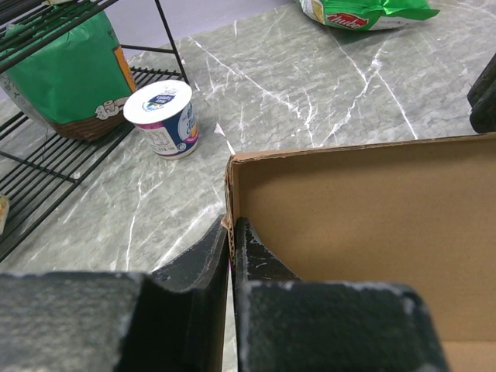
Q1. What's the spatial distance between the paper box @ (401, 212) and the yogurt cup @ (159, 108)?
A1. My estimate is 24.1 centimetres.

Q2. What's the grasp width for the yogurt cup @ (159, 108)?
A2. 6.1 centimetres, roughly.

